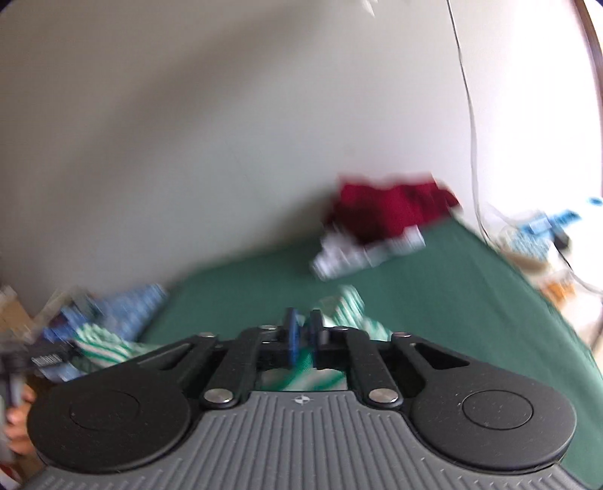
The distance from the camera to the spot at (301, 30) comes out to 56 cm.
Along the depth axis, the spot at (126, 42) lies beyond the spot at (345, 335) by 45 cm.
The image puts the spot at (241, 276) at a depth of 72 cm.
Of the spot at (522, 261) and the spot at (145, 92), the shallower in depth is the spot at (522, 261).
The direct distance between the spot at (145, 92) and the spot at (241, 276) works out to 62 cm.
